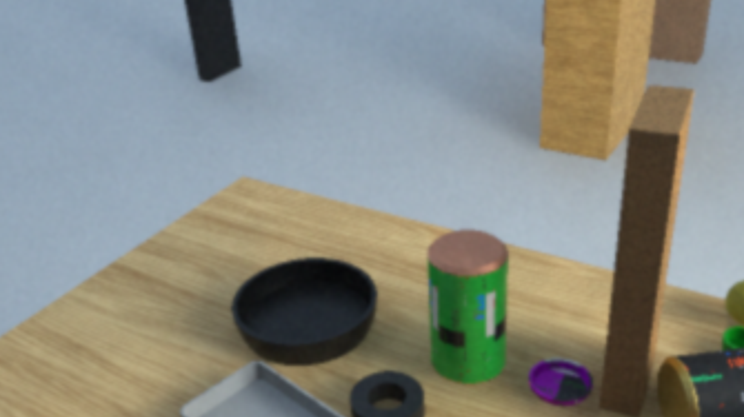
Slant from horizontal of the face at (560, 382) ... 0°
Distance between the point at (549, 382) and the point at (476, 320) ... 9.4cm
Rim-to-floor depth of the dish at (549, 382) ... 0.8cm
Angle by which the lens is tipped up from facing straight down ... 60°
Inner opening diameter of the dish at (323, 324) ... 12.9cm
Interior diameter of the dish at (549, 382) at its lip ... 4.8cm
